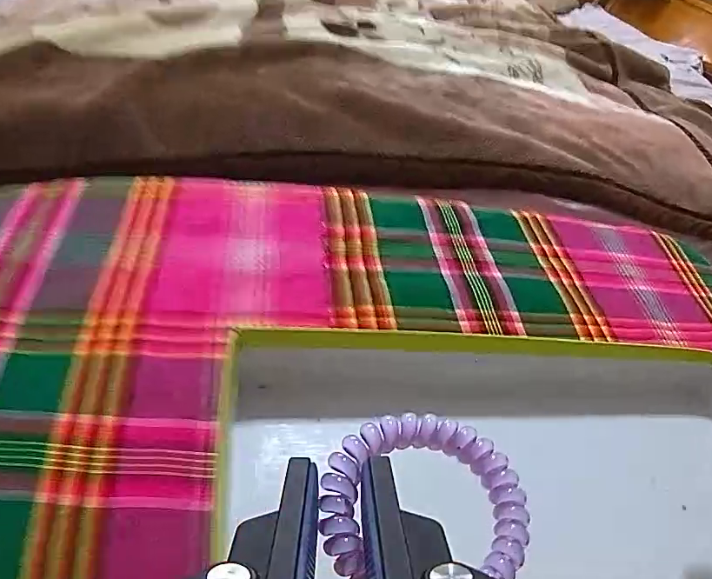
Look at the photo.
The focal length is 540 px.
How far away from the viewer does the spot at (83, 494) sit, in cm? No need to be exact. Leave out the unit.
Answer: 17
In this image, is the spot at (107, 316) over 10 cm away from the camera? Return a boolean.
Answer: true
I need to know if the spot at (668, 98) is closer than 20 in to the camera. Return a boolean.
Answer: false
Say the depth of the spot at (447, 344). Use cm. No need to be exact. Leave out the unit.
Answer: 23
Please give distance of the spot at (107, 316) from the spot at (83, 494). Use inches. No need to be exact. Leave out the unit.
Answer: 4
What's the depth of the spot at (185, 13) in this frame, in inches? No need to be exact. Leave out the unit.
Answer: 32
